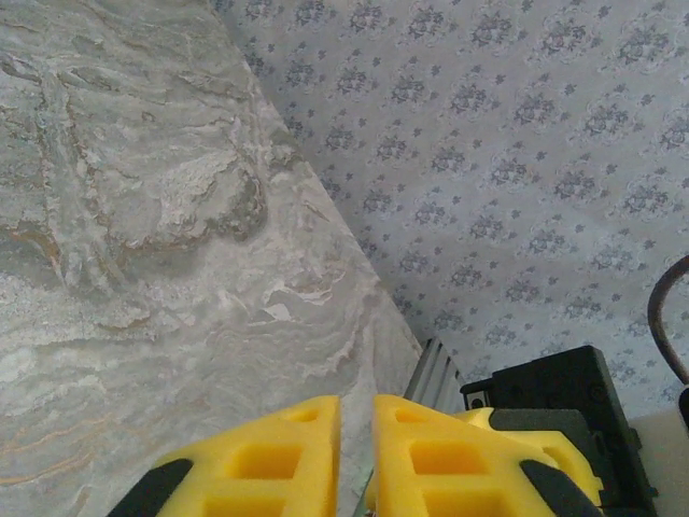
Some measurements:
[request] Quick one: the point at (x=571, y=54) nearer the lens than the point at (x=589, y=457)?
[reply] No.
[request] how far is it the point at (x=451, y=124) to the point at (x=666, y=245)
Round it.
[reply] Around 33 cm.
[request] Need depth of the point at (x=666, y=245) from the camera. Round it.
[reply] The camera is 55 cm from the point at (x=666, y=245).
[request] Say which is more distant from the camera: the point at (x=0, y=176) or the point at (x=451, y=124).
[reply] The point at (x=451, y=124) is the farther one.
[request] As seen in the photo, which lies farther from the camera: the point at (x=204, y=421) or the point at (x=439, y=269)?
[reply] The more distant is the point at (x=439, y=269).
